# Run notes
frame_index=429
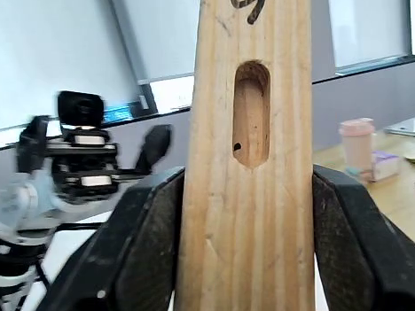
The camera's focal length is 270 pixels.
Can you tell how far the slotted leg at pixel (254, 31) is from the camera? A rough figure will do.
92mm

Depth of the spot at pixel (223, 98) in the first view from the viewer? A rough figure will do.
86mm

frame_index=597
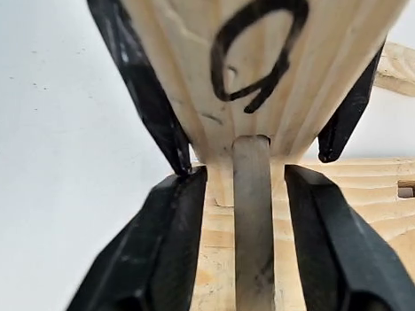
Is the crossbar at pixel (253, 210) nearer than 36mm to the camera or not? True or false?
false

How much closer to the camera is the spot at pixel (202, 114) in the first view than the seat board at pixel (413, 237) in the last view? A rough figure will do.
73mm

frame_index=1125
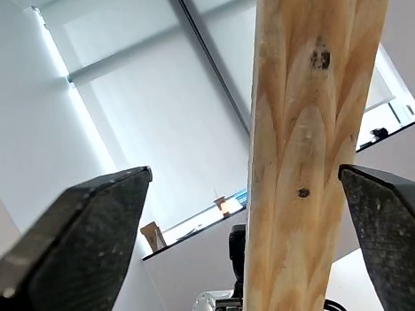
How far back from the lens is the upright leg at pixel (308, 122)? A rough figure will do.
98mm

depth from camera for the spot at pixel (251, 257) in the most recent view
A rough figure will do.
119mm

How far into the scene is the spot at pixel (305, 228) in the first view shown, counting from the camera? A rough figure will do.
76mm

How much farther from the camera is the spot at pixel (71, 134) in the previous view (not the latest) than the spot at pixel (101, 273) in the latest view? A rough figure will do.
135mm

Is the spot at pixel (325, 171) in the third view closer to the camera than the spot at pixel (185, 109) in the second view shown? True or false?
false

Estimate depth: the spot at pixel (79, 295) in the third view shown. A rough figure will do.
68mm

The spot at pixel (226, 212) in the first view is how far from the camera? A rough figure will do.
79mm

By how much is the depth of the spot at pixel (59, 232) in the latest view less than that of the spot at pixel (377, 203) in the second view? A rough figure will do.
100mm

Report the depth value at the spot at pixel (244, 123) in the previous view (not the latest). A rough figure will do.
79mm

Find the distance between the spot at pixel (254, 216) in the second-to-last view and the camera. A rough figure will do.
83mm

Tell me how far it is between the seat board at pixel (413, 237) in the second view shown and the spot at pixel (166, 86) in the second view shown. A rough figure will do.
183mm

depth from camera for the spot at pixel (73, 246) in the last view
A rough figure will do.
66mm

